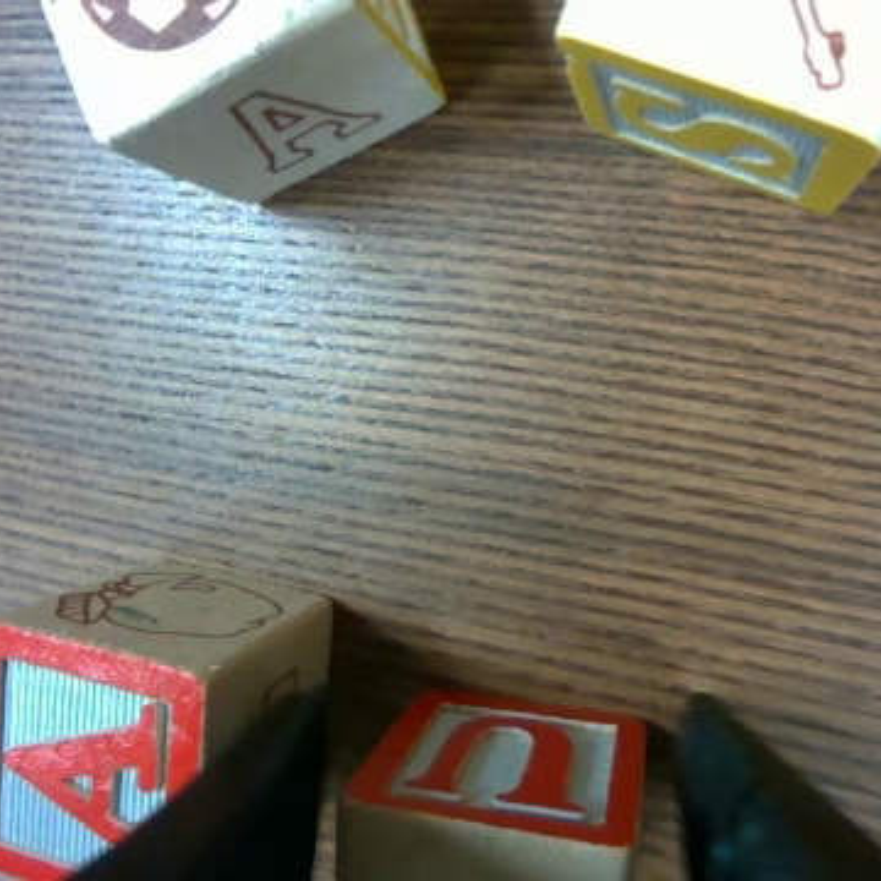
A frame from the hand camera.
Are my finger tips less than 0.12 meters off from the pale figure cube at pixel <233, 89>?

yes

